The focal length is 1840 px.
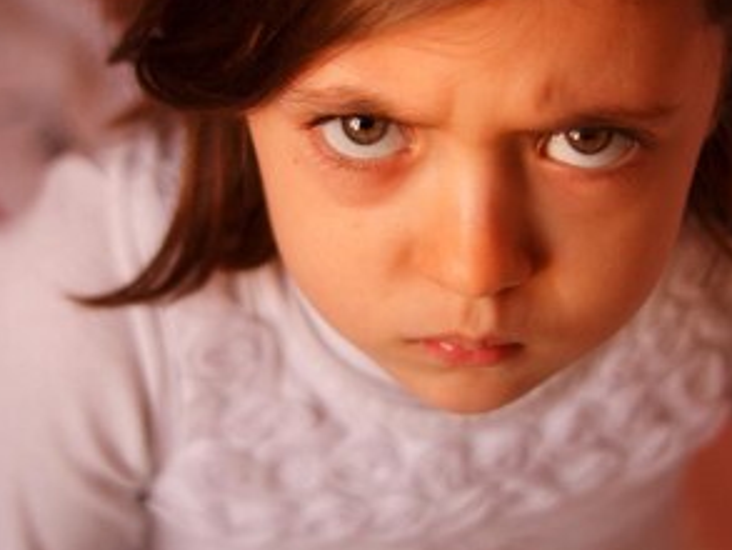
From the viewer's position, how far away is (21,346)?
69 centimetres

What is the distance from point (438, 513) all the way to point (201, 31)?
23 centimetres

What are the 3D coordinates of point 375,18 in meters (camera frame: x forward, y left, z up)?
(0.53, 0.00, 0.07)

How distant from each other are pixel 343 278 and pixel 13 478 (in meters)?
0.18

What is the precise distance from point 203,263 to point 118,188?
0.18ft

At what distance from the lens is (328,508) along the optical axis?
705 millimetres

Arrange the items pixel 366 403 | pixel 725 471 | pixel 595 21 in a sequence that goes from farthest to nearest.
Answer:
pixel 725 471 → pixel 366 403 → pixel 595 21

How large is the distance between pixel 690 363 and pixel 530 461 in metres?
0.07

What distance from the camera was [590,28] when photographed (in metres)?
0.53

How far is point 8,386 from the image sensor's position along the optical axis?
69cm

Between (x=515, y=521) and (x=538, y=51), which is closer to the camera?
(x=538, y=51)

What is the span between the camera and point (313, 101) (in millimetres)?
564

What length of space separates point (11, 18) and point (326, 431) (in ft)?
1.75

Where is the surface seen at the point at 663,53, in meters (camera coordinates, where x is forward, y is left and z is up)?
(0.55, -0.09, 0.07)

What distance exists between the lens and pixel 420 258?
58cm

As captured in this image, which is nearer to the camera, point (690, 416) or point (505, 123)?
point (505, 123)

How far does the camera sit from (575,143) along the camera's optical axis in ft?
1.85

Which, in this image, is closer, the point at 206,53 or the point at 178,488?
the point at 206,53

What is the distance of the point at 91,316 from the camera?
68cm

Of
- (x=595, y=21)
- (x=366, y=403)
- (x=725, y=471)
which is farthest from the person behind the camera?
(x=725, y=471)

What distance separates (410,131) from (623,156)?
0.07 m

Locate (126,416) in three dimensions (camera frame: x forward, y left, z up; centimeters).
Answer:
(69, 9, -5)

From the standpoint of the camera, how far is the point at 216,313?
69 cm
